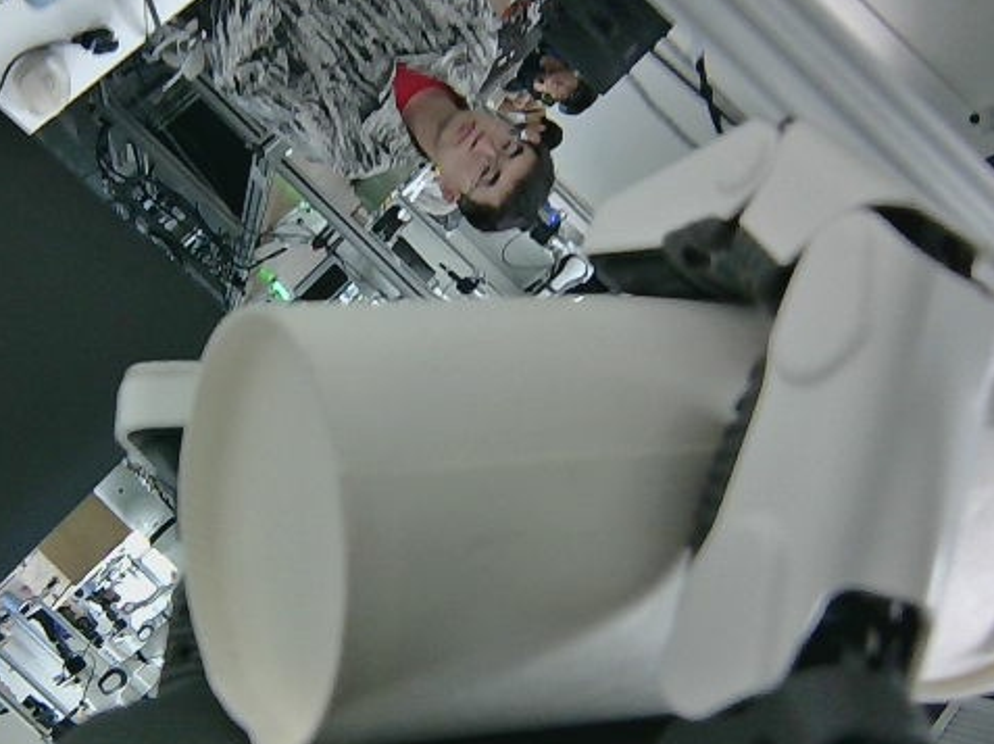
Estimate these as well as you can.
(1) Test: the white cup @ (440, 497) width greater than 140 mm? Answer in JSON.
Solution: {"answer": false}
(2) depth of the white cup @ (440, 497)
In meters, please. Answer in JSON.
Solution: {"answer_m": 0.107}
